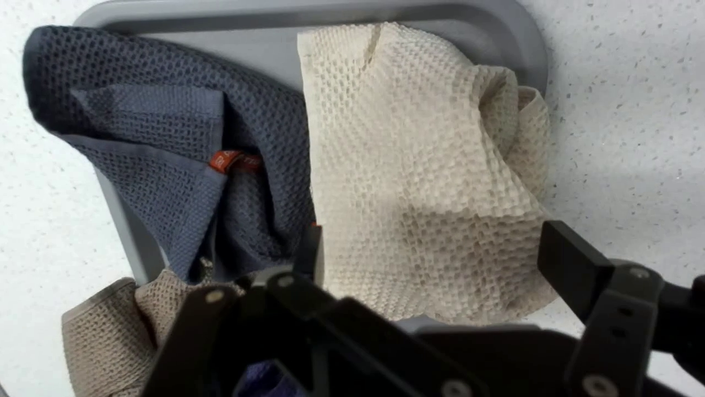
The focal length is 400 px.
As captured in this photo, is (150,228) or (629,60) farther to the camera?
(150,228)

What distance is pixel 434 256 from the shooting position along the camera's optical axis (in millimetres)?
189

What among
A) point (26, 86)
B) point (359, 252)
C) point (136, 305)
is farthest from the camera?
point (136, 305)

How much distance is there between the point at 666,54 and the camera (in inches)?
9.08

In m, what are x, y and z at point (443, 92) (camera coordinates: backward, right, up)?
(-0.178, 0.038, 0.045)

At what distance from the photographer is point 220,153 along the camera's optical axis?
0.251 meters

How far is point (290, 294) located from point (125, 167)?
0.212 meters

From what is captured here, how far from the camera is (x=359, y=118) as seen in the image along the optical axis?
0.228 metres

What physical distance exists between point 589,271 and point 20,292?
0.484 metres

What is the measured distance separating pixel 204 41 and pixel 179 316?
0.685 feet

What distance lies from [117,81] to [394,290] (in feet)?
0.712

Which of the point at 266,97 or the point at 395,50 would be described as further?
the point at 266,97

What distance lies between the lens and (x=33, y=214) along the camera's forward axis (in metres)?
0.344

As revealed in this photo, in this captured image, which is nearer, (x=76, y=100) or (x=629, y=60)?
(x=629, y=60)

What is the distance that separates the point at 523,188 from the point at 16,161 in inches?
14.74

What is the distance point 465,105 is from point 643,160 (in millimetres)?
166

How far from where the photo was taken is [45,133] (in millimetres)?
306

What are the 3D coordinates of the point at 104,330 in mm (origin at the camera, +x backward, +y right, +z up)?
(-309, -193, -104)

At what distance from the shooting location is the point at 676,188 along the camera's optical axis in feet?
0.868

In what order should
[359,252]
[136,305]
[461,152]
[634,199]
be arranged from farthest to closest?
[136,305], [634,199], [359,252], [461,152]

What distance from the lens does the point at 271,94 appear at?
242 millimetres

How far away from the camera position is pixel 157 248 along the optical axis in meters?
0.336

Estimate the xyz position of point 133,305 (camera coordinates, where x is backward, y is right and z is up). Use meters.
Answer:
(-0.325, -0.181, -0.090)
